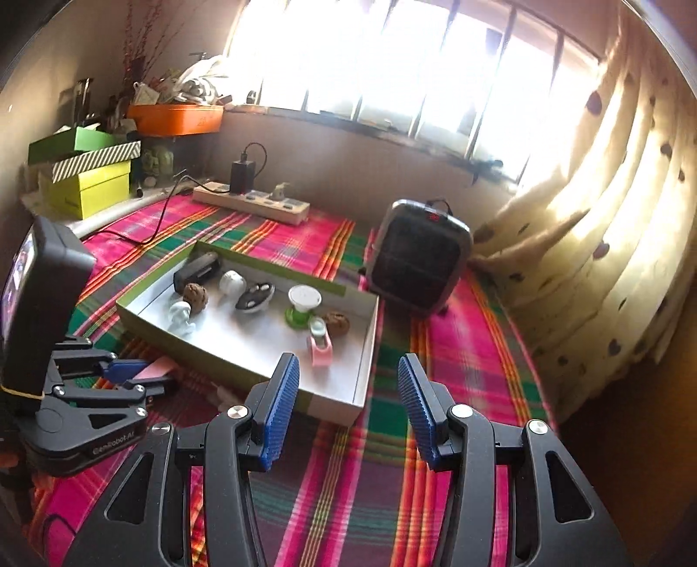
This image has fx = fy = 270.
less depth (pixel (227, 493) vs pixel (189, 251)): pixel (227, 493)
pixel (281, 151) z-depth: 59.7 cm
farther of pixel (498, 413) and pixel (537, 241): pixel (537, 241)
pixel (486, 256) distance from lens: 53.2 cm
